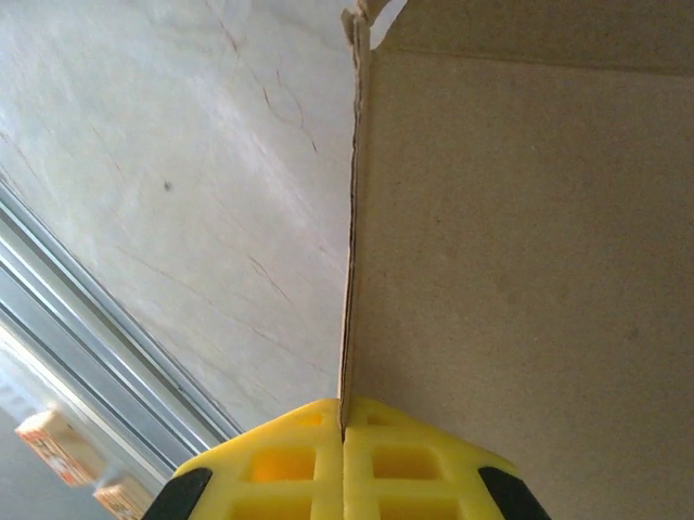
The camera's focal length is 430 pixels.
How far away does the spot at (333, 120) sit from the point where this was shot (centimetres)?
18

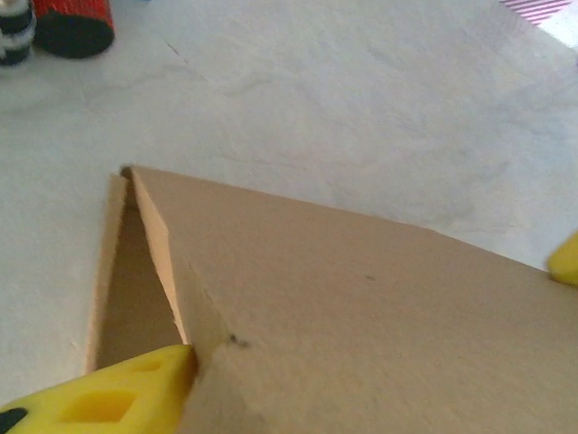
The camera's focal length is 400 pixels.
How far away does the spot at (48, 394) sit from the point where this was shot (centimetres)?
7

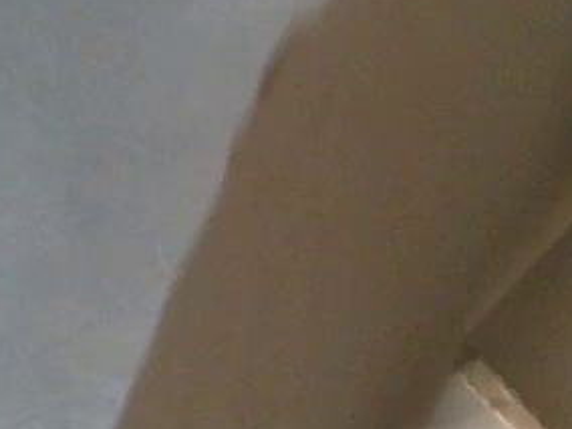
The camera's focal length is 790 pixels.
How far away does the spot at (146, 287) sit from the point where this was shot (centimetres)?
20

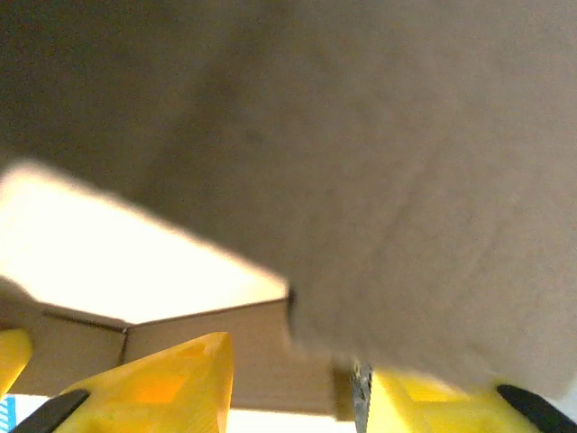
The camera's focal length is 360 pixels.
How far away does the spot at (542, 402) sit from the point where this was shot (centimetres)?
6

